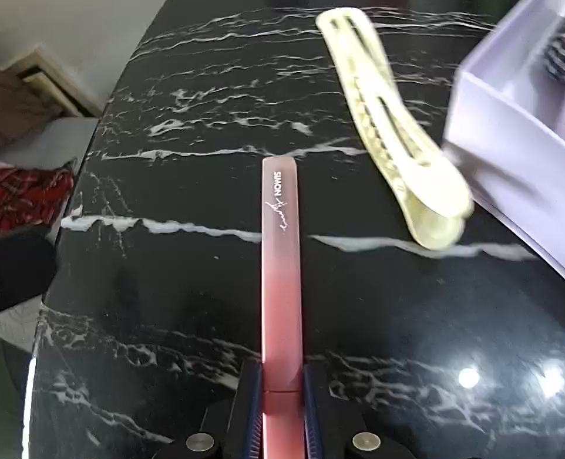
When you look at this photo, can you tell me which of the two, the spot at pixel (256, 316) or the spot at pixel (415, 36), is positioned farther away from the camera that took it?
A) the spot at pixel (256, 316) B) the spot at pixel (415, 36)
B)
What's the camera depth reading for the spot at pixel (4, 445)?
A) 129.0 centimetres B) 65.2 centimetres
B)
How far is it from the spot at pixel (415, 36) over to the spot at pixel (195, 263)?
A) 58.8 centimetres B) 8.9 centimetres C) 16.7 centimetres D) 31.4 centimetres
C)
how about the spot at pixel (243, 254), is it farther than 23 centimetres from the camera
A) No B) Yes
A)
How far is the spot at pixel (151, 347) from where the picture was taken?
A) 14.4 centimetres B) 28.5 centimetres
A)
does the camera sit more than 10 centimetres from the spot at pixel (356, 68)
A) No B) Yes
B)
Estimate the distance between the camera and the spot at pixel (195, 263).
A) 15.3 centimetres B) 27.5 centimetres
A)
